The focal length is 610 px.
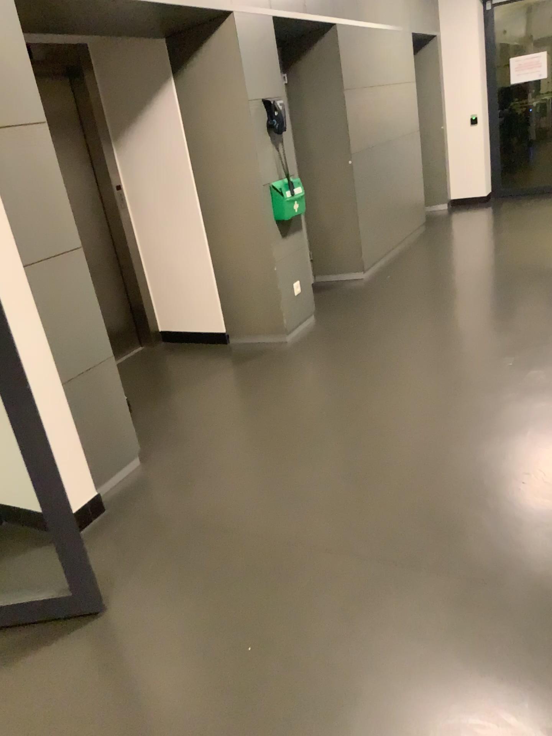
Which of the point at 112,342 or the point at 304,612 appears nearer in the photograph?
the point at 304,612

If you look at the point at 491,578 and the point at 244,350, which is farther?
the point at 244,350

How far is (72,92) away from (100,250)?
1.07 metres

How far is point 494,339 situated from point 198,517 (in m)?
2.22

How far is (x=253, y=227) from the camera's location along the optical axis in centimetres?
414

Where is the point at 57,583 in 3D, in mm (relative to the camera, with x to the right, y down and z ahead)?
(-789, 812, 2232)

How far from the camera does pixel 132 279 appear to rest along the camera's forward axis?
4.66m

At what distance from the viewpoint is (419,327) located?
422 cm

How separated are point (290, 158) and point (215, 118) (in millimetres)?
671

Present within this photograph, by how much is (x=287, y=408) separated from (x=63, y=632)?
1661 mm

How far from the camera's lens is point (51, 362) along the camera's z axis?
254 cm

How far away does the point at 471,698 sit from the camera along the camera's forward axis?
1.57 m

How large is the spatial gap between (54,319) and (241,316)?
199 cm

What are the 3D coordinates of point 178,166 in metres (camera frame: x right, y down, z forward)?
(-0.65, -1.30, 4.13)

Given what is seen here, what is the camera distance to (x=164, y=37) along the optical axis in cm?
378

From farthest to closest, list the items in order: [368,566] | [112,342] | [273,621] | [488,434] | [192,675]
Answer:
[112,342], [488,434], [368,566], [273,621], [192,675]

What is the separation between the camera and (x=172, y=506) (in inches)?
104

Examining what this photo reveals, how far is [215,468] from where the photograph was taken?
9.46ft

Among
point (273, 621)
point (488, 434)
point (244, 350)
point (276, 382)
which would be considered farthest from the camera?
point (244, 350)

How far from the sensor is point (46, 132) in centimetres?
240

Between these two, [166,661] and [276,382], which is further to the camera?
[276,382]

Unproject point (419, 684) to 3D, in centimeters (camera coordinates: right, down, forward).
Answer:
(39, 86, 163)

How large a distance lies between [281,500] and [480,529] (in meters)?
0.79
